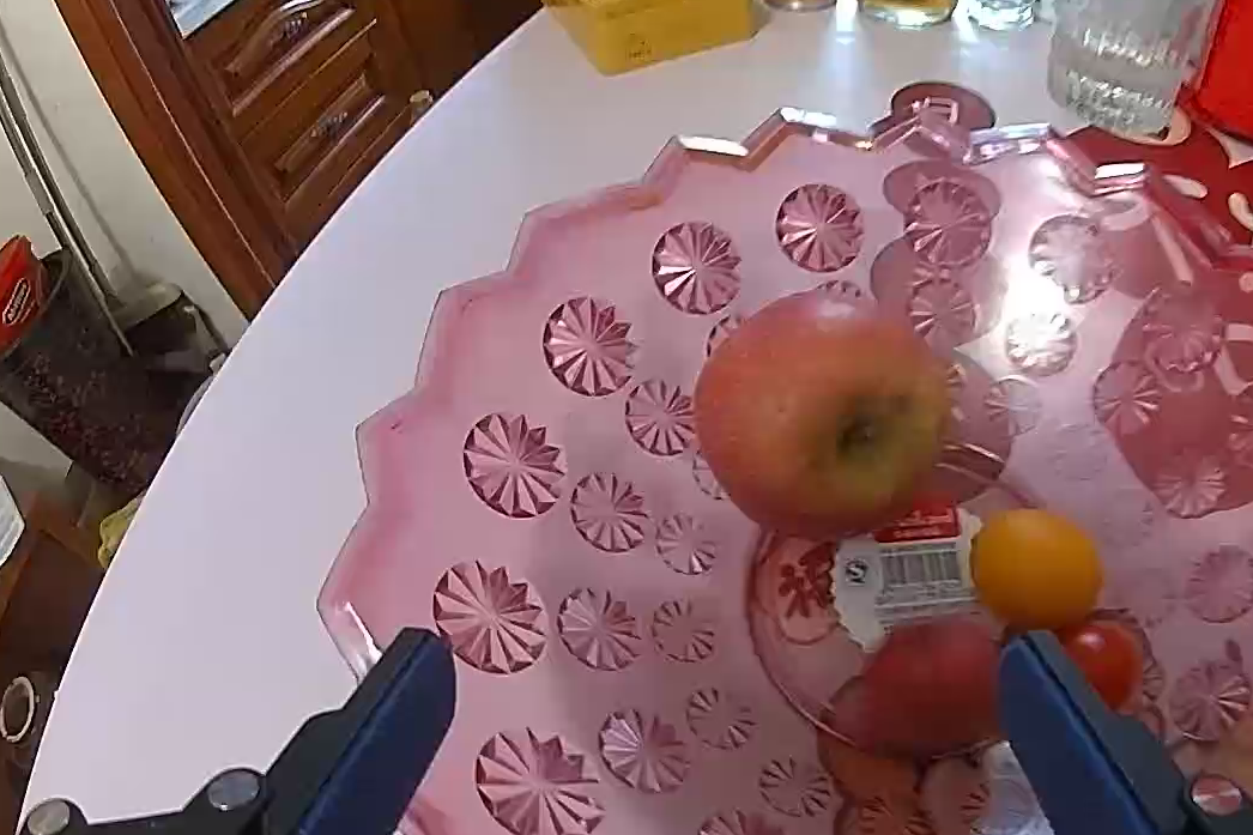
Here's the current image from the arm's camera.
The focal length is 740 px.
Would the large apple at [824, 404] have a bigger row number than the small orange fruit at [1036, 567] in an image array where row 0 is the top?
=> No.
When the small orange fruit at [1036, 567] and the large apple at [824, 404] are slid together sideways, which edge of the small orange fruit at [1036, 567] makes contact, left or right?
=> Left.
With pixel columns counted from the left edge, is the small orange fruit at [1036, 567]'s column minus the centre column positive or negative?
=> Positive.
If motion from the large apple at [824, 404]'s position to the red tomato at [1103, 647]'s position continued one more equal step, would it end up to the left or right of the red tomato at [1103, 647]?
=> Right.
